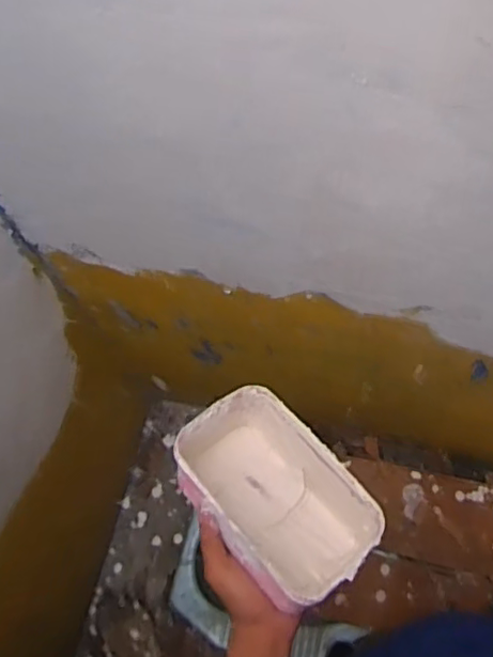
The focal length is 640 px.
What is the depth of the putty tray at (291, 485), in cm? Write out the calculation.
Edges: (204, 410), (348, 581)
True size ≈ 20.8 cm
Apparent size = √((348 − 204)² + (581 − 410)²) = 224 px
Distance from the camera = focal length × true size ÷ apparent size = 640 × 20.8 ÷ 224 = 59.4 cm
